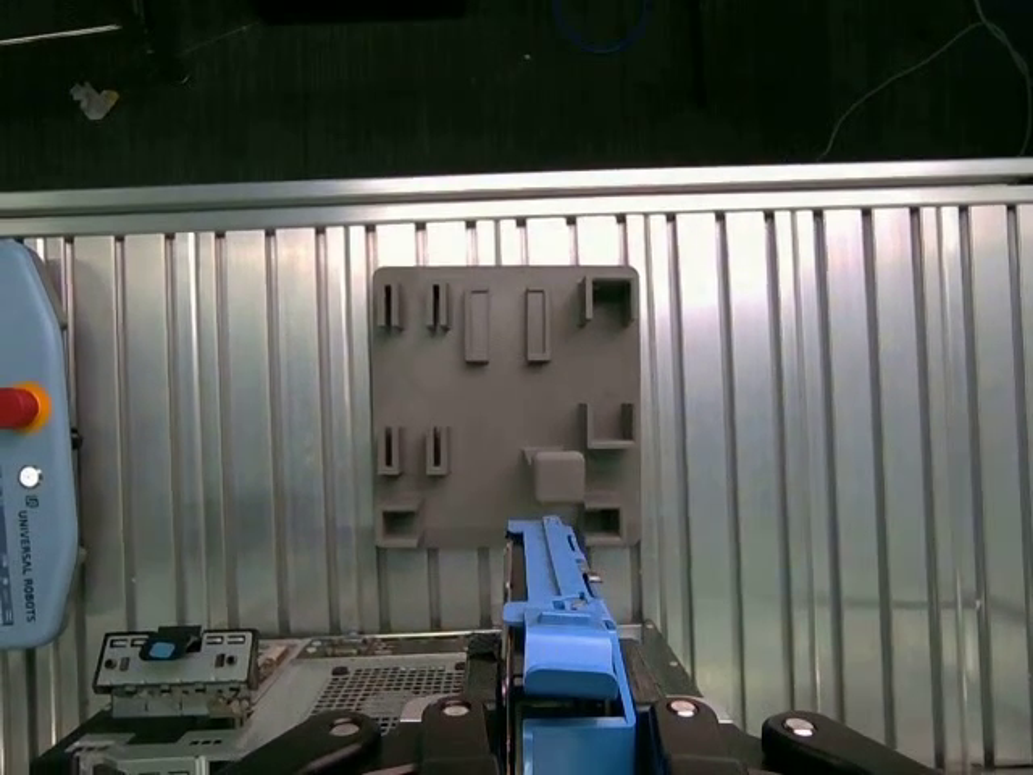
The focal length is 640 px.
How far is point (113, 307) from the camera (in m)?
0.497
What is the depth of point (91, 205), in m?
0.494
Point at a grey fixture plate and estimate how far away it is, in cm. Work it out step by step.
Position in the image: (504, 367)
Edges: (374, 408), (640, 406)
Apparent span = sqrt((640 - 374)^2 + (408 - 406)^2) = 266 px
Physical span ≈ 20.2 cm
Distance from the camera = focal length * physical span / apparent span = 640 * 20.2 / 266 = 48.6 cm
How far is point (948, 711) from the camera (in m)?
0.511
